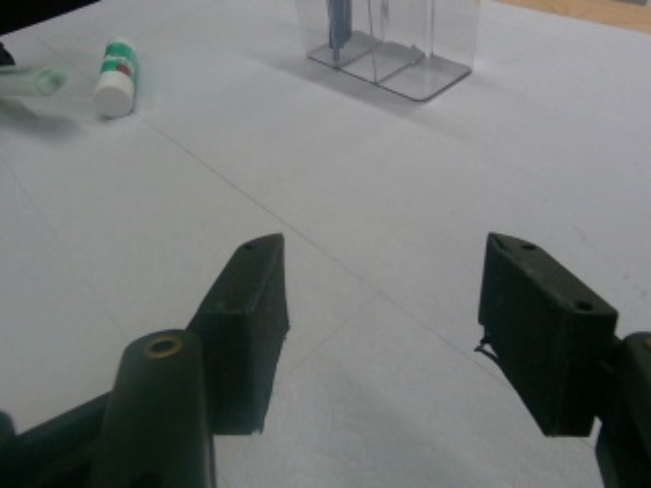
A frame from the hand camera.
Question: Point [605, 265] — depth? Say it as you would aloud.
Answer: Nineteen centimetres

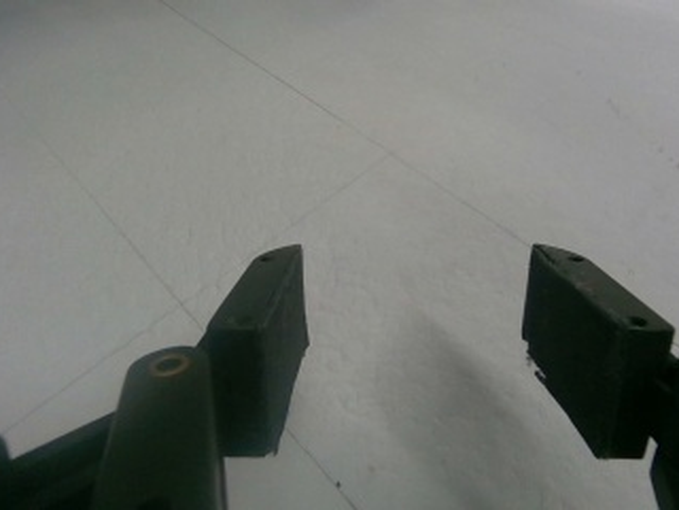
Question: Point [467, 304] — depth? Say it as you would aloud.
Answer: Fourteen centimetres

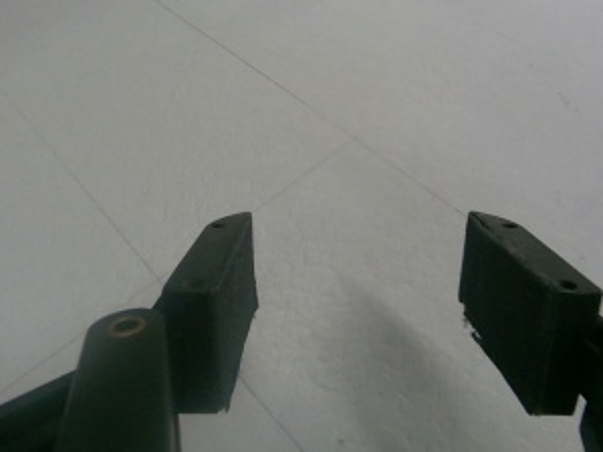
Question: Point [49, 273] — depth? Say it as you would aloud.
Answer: Fifteen centimetres

